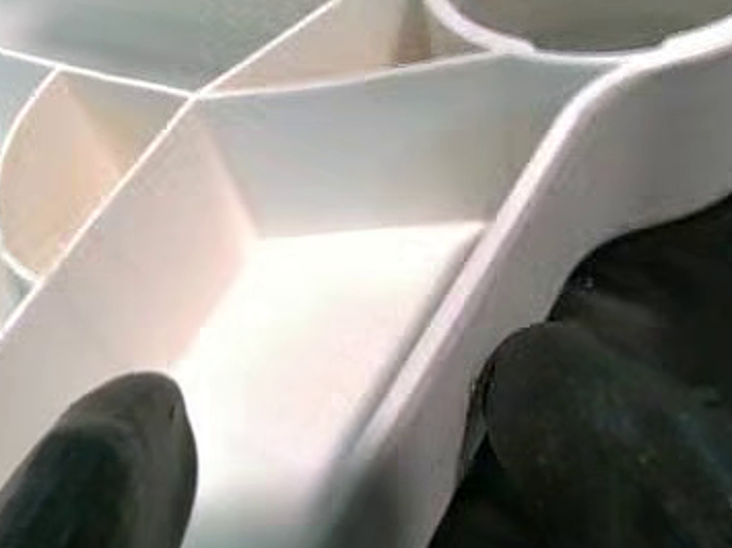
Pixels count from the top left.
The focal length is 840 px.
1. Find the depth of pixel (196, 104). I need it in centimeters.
about 14.0 centimeters
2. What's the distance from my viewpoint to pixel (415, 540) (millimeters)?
about 99 millimeters
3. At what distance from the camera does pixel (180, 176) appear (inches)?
about 5.4 inches
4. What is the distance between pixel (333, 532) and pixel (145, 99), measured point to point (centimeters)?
about 9.7 centimeters
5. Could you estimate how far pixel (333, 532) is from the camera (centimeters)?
about 8.4 centimeters
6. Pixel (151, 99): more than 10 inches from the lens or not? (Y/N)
N
